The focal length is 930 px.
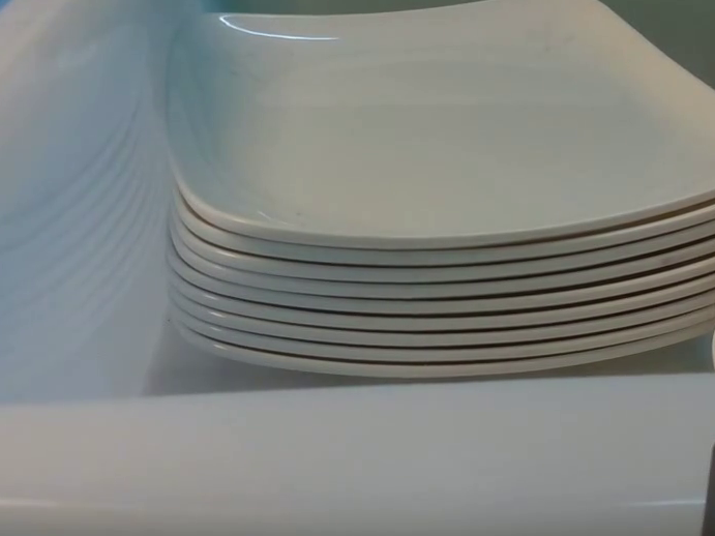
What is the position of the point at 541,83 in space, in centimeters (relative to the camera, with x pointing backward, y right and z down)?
(-44.7, 8.9, -9.0)

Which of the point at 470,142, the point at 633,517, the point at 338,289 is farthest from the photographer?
the point at 470,142

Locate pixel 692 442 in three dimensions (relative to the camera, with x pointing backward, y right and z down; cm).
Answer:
(-13.3, 4.9, 2.5)

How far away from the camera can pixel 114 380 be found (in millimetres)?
320

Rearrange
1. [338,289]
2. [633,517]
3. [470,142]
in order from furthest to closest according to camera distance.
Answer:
[470,142] > [338,289] > [633,517]

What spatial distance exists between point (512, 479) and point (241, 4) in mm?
461

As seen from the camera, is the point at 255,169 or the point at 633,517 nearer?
the point at 633,517

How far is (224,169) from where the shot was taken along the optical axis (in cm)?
36.8

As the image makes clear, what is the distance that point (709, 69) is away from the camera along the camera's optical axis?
0.56m

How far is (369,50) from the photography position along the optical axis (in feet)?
1.59

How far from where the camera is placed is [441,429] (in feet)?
0.46

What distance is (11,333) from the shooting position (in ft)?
0.84

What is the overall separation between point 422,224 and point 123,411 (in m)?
0.20

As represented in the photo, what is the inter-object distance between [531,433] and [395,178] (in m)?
0.24

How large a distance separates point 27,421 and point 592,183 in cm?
26.1

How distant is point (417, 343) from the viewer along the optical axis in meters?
0.33

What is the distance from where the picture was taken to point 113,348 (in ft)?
1.04

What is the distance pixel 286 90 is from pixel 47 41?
15.4cm

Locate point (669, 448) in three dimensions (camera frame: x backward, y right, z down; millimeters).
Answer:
(-132, 45, 26)

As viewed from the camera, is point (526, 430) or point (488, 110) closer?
point (526, 430)

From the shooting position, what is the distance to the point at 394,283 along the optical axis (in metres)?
0.31

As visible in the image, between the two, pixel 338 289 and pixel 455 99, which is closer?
pixel 338 289

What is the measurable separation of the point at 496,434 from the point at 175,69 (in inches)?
12.66
